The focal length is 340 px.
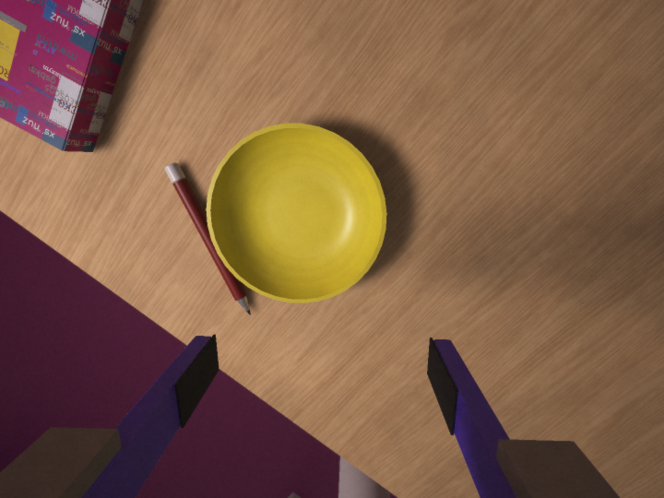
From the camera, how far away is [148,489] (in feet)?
4.80

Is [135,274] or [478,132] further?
[135,274]

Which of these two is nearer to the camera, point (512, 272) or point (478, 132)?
point (478, 132)

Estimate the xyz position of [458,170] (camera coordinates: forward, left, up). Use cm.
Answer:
(24.5, -9.3, 5.8)

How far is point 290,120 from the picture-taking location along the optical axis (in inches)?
9.58

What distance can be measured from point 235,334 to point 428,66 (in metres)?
0.26

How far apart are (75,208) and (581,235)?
395 mm

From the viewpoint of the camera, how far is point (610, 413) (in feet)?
0.95

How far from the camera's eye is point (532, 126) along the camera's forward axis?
235mm

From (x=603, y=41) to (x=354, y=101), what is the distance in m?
0.17

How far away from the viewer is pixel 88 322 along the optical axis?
4.155 feet

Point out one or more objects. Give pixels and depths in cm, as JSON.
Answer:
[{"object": "pen", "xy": [203, 231], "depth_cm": 25.8}, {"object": "bowl", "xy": [296, 213], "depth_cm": 25.6}]

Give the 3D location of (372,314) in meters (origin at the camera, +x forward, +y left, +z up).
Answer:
(0.279, -0.033, -0.055)

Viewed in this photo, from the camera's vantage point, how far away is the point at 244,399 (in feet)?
4.31

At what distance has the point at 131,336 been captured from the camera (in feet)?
4.17

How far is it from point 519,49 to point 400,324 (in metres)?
0.21

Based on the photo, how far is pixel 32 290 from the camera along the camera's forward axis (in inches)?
49.06
